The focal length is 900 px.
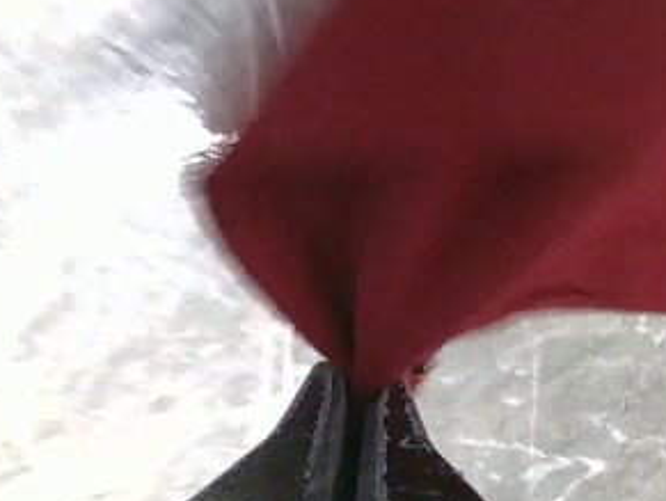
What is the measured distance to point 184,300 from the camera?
0.215 meters

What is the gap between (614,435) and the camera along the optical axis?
24.5 cm

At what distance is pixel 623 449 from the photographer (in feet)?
0.813

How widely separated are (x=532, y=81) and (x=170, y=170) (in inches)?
3.18

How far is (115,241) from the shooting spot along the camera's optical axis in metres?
0.207

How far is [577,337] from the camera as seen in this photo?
0.228m

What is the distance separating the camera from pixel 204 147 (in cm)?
19.7

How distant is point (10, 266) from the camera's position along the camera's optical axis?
0.682 ft

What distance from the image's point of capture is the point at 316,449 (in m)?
0.104

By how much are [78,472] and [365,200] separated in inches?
4.26

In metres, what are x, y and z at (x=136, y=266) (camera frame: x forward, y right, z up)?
(0.210, -0.045, -0.004)

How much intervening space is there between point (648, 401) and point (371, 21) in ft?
0.428

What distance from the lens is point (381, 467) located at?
97 millimetres

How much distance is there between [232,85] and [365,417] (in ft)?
0.316

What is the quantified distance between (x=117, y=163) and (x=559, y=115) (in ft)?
0.316

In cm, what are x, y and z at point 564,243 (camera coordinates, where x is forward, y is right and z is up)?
(20.5, 5.4, 0.2)

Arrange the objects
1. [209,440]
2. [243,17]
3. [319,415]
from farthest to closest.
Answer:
[209,440], [243,17], [319,415]

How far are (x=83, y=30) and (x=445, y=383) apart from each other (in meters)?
0.121

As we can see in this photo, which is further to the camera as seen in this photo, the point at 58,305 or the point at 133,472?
the point at 133,472

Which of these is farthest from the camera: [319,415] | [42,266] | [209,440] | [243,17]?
[209,440]

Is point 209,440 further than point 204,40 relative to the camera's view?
Yes

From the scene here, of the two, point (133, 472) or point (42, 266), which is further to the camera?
point (133, 472)

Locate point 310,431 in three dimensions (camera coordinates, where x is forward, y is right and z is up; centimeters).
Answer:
(11.1, -0.3, -2.2)
